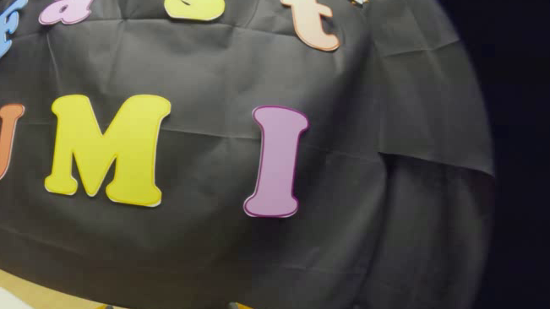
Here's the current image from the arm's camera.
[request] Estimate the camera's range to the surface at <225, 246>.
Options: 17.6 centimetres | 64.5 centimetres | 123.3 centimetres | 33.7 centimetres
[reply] 64.5 centimetres
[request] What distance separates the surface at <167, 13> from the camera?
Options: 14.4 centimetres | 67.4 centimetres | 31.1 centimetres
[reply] 67.4 centimetres
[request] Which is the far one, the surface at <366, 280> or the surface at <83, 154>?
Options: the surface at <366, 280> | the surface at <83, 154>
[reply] the surface at <366, 280>
